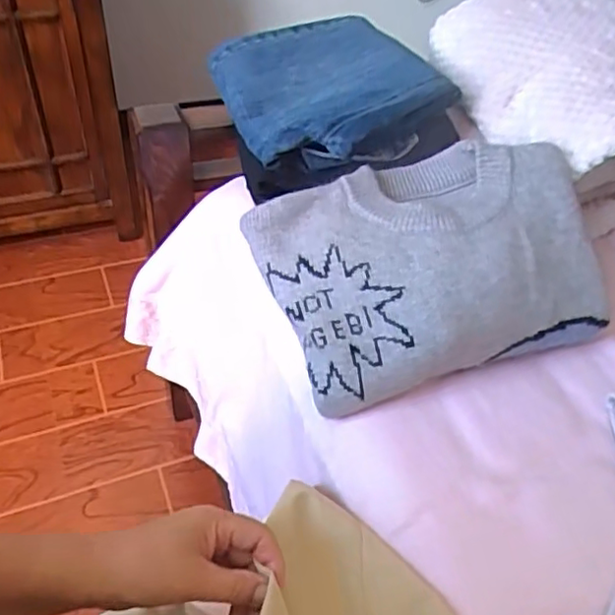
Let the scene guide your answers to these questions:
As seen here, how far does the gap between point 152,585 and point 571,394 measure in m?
0.396

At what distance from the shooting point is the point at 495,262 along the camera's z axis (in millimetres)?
551

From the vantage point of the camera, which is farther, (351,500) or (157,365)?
(157,365)

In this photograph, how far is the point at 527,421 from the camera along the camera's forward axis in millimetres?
546

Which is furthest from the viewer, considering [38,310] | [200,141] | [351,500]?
[38,310]

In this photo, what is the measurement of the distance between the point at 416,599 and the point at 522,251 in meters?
0.307

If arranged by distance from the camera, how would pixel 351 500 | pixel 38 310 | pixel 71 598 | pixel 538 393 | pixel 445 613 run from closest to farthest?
pixel 71 598 → pixel 445 613 → pixel 351 500 → pixel 538 393 → pixel 38 310

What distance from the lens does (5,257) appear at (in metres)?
1.561

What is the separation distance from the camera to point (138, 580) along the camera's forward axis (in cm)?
38.2

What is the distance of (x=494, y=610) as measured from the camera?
0.447 meters

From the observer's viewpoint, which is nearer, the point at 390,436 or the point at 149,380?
the point at 390,436

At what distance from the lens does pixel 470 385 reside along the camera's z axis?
0.574m

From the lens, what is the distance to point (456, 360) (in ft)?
1.817

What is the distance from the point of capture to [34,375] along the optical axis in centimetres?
131.2

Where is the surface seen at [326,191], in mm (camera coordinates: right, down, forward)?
(18, -111, 608)

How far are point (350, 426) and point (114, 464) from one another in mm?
760

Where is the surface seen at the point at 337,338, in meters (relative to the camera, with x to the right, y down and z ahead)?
(0.025, 0.026, 0.543)

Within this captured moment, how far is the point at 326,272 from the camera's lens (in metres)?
0.566

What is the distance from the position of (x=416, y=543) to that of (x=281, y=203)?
31.9 cm

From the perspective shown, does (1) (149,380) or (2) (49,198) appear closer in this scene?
(1) (149,380)

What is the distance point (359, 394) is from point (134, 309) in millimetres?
503

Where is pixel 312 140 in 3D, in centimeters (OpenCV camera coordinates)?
(0.5, -16.7, 63.1)

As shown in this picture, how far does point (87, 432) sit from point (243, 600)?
91.1cm
